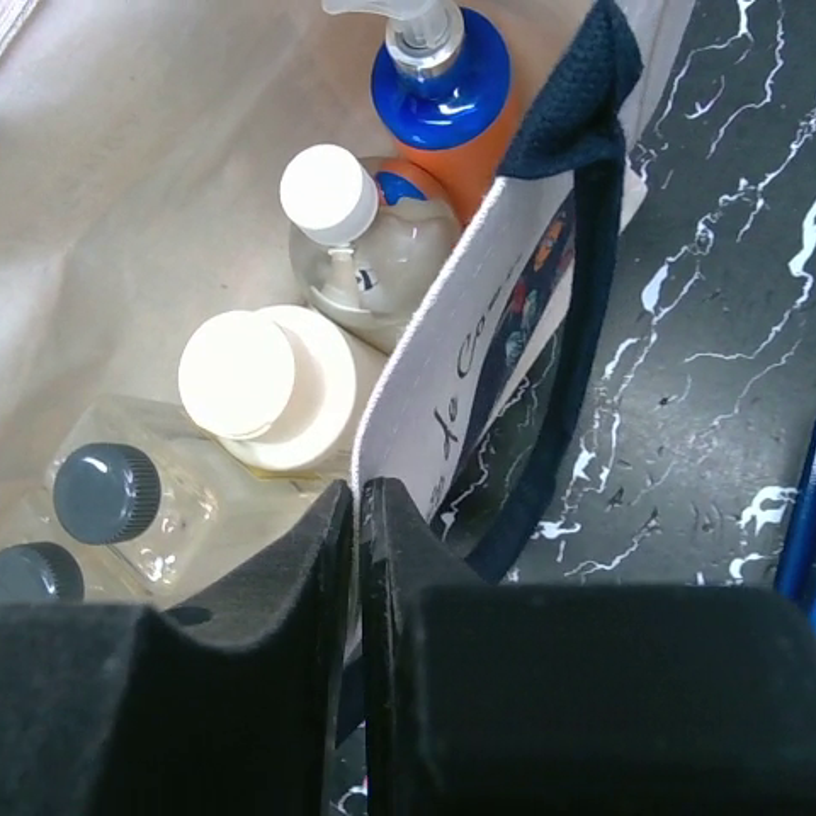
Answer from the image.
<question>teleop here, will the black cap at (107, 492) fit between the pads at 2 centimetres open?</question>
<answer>No</answer>
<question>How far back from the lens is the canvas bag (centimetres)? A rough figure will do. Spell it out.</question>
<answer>Twenty-five centimetres</answer>
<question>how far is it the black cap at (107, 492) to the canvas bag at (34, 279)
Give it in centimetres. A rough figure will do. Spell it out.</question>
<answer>Nine centimetres</answer>
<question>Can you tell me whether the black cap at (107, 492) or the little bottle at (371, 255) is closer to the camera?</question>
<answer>The black cap</answer>
